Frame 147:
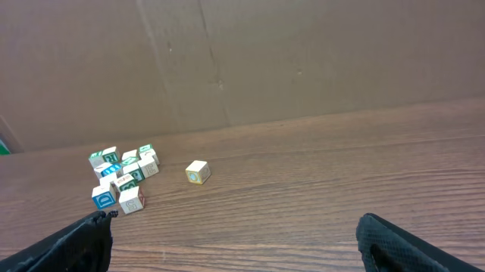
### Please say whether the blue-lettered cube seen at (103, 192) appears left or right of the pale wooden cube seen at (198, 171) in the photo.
Left.

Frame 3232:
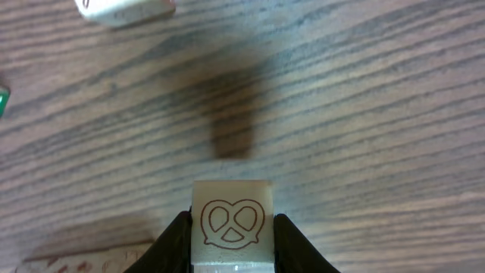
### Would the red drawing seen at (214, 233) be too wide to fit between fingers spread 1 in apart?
No.

